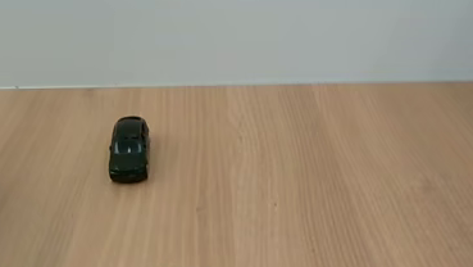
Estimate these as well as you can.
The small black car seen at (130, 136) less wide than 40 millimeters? yes
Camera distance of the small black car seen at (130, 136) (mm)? roughly 375 millimeters
